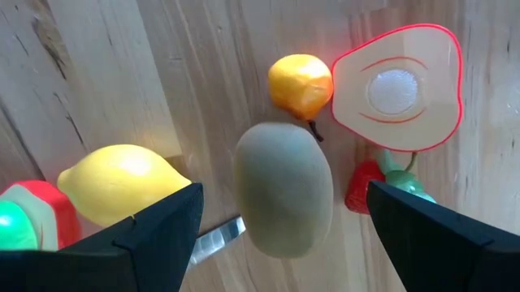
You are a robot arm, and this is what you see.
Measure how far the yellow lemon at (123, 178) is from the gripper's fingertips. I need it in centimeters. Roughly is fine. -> 8 centimeters
